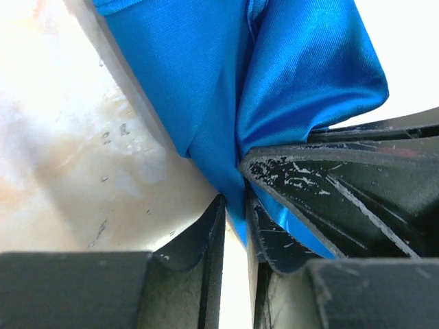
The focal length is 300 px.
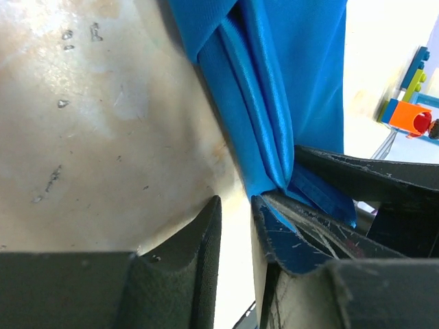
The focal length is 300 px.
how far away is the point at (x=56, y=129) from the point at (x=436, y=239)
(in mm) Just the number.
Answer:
161
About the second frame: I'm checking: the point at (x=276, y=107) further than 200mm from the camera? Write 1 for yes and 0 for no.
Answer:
0
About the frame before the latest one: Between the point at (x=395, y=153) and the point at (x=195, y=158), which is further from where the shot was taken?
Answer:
point at (x=195, y=158)
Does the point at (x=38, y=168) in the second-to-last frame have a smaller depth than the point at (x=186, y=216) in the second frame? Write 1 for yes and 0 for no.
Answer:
1
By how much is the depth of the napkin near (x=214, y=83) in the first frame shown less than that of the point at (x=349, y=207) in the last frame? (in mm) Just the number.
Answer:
51
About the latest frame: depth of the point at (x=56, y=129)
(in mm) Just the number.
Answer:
76
